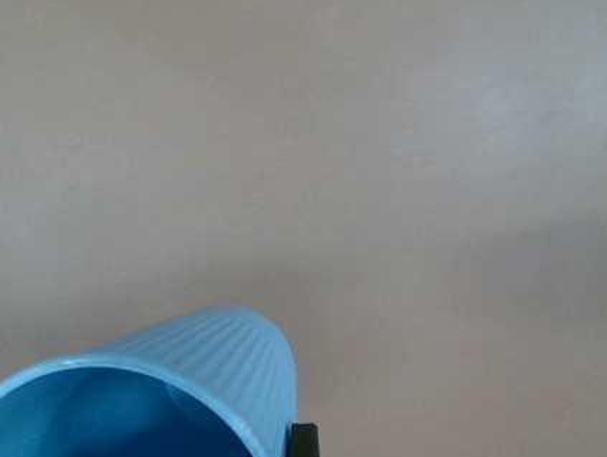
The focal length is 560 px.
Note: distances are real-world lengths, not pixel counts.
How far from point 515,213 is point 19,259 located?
41.0cm

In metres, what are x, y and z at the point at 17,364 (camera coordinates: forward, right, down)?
(0.483, -0.247, 0.118)

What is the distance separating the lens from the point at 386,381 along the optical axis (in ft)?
1.477

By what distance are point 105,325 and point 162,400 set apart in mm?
278

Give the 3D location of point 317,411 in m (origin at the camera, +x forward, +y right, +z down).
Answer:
(0.459, 0.012, 0.153)

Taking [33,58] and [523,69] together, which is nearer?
[523,69]

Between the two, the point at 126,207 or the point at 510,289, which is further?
the point at 126,207

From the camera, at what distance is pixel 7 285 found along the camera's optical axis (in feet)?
1.567

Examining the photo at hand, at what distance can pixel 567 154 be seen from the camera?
0.419 meters

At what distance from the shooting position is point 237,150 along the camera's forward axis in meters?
0.448

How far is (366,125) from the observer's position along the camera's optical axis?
0.435 meters

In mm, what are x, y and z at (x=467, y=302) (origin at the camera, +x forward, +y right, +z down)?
(437, 131, 59)

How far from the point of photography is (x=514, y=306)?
0.433m

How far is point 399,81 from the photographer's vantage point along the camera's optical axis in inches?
16.90

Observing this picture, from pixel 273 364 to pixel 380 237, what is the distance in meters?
0.267

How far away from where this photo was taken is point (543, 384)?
43.6 centimetres

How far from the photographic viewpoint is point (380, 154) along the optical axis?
0.436 m

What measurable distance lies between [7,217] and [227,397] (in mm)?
415

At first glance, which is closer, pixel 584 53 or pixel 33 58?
pixel 584 53

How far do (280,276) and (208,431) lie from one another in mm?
235

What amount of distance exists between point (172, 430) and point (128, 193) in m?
0.285
